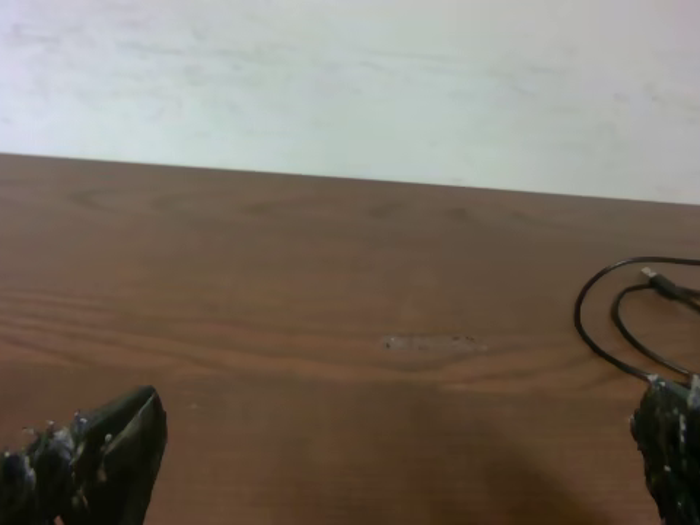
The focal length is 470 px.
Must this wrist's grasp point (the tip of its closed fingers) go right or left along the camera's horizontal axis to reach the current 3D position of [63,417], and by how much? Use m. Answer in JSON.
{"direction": "left", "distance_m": 0.179}

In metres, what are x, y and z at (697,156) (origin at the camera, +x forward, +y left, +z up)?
(0.561, -0.443, 0.135)

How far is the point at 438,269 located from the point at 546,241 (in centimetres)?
14.3

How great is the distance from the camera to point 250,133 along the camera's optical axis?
0.591 m

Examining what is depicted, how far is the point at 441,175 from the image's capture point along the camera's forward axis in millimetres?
603

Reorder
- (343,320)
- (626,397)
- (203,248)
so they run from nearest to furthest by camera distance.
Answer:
(626,397) → (343,320) → (203,248)

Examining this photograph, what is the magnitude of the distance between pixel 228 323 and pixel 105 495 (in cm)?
29.4

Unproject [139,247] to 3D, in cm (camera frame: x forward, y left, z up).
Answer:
(45.8, 19.5, 1.4)

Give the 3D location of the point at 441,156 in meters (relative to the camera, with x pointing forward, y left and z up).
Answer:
(0.588, -0.116, 0.133)

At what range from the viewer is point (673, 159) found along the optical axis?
0.565m

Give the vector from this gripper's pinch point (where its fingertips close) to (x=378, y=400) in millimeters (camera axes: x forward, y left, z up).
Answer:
(216, -11, -56)

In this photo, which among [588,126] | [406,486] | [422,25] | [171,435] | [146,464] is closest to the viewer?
[146,464]

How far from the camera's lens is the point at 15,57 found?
56.8 cm

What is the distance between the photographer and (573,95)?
53.8 cm

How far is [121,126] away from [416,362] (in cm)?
48.1

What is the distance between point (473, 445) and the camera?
0.282 meters

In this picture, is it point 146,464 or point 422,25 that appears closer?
point 146,464

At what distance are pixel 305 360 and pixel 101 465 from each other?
10.38 inches

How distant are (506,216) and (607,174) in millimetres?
166

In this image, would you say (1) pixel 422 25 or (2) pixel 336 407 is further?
(1) pixel 422 25

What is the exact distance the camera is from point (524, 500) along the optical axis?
25.2cm

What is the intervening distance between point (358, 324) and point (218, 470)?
14.9cm

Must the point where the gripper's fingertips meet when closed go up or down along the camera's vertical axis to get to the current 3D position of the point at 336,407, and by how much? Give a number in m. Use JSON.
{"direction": "down", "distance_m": 0.059}

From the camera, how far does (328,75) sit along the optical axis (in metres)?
0.548

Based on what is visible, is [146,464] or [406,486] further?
[406,486]

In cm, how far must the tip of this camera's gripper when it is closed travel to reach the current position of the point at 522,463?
21.7

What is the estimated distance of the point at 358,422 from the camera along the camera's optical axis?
29.6 centimetres
